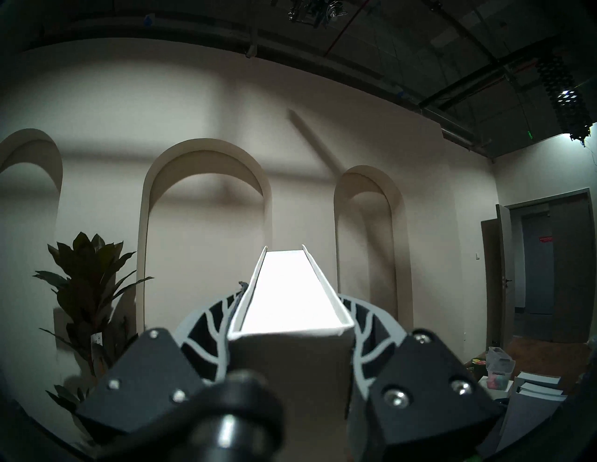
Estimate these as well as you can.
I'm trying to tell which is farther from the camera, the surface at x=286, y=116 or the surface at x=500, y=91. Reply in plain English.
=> The surface at x=500, y=91 is more distant.
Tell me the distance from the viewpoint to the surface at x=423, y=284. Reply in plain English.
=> Maybe 1.98 meters.
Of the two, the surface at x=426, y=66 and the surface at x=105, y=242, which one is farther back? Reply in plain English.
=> I'd go with the surface at x=426, y=66.
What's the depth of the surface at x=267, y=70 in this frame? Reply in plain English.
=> Around 1.68 meters.
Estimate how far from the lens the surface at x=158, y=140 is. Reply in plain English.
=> Its depth is about 1.30 meters.
